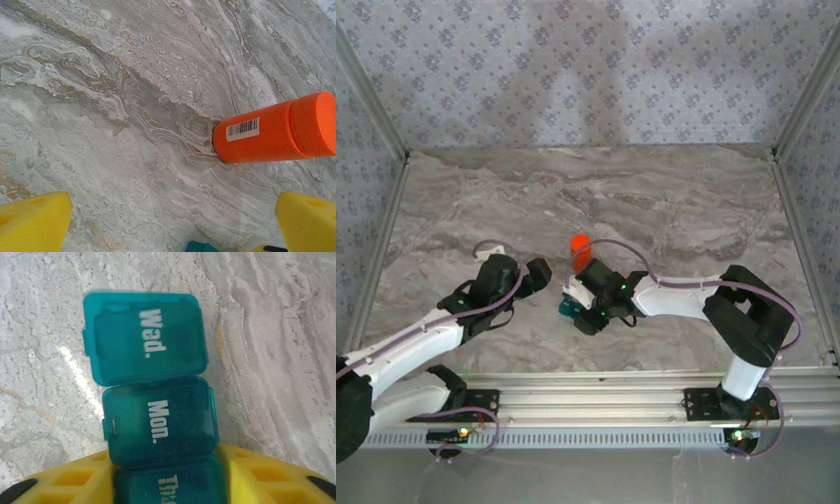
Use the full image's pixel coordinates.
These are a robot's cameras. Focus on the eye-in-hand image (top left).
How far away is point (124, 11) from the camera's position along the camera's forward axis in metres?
0.21

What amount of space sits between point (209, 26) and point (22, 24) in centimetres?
20.9

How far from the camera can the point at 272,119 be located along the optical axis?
17.4cm

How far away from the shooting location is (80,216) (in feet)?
0.49

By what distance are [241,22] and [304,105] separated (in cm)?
21.7

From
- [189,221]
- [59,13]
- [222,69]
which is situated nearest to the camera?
[59,13]

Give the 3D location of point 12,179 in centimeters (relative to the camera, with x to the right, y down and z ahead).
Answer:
(-10.4, 3.5, 13.4)

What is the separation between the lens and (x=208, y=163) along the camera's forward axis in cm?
22.5

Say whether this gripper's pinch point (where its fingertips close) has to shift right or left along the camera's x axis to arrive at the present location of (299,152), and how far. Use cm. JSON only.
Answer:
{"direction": "right", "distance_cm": 10.1}

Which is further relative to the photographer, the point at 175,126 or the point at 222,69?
the point at 222,69

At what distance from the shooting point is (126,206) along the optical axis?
0.556 ft

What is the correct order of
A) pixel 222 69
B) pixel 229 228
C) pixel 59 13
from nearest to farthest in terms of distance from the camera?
pixel 59 13 → pixel 229 228 → pixel 222 69

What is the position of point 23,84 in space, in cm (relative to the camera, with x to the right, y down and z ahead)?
(-10.7, -3.0, 14.9)

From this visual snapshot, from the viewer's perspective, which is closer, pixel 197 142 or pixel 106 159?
pixel 106 159

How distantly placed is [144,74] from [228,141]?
0.11 meters

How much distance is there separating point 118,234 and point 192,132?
0.12m

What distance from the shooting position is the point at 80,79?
0.560 ft

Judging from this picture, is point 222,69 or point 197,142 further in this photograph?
point 222,69

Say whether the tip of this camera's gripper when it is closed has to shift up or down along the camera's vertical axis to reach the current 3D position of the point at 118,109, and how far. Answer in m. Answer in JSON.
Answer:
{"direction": "up", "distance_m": 0.050}

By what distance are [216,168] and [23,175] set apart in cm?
17.6

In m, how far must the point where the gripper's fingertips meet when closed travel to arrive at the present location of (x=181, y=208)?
0.11

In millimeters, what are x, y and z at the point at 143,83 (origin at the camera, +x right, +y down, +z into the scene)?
(-27, -42, 202)

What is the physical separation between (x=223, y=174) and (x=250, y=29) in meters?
0.24

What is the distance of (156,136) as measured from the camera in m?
0.20

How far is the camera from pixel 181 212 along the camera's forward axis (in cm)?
19.5

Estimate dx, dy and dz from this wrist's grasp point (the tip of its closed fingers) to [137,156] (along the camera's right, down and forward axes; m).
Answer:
(-0.031, -0.008, 0.091)

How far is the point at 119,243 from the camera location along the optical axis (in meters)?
0.16
